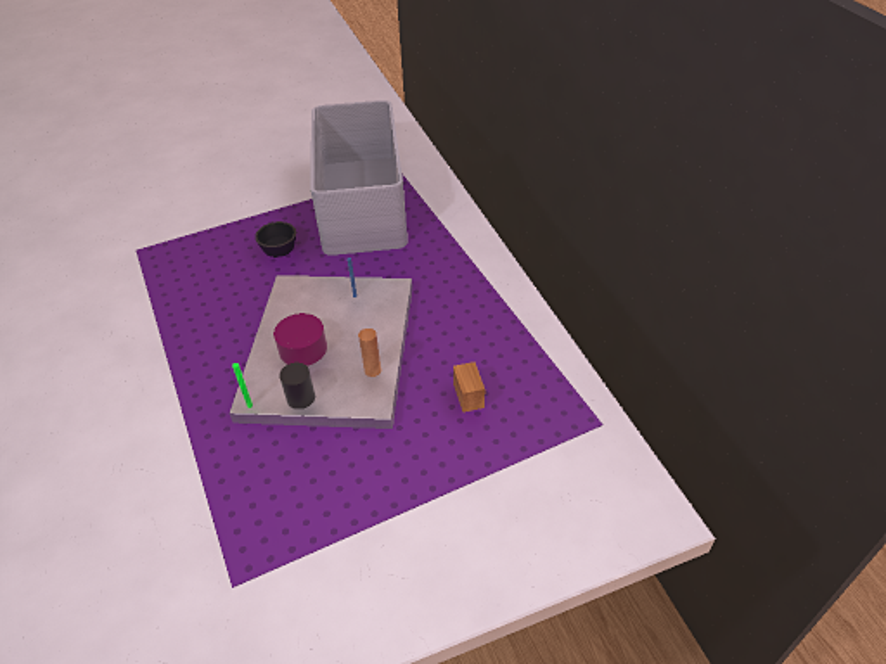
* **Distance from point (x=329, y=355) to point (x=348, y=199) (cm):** 20 cm
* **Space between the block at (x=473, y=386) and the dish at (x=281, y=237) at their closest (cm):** 29 cm
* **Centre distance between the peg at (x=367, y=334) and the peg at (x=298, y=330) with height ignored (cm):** 8 cm
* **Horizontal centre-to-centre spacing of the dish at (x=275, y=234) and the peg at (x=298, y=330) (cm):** 20 cm
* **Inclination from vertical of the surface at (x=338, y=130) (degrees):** 0 degrees
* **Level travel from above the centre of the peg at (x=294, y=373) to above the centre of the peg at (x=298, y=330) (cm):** 7 cm
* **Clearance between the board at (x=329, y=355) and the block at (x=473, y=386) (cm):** 6 cm
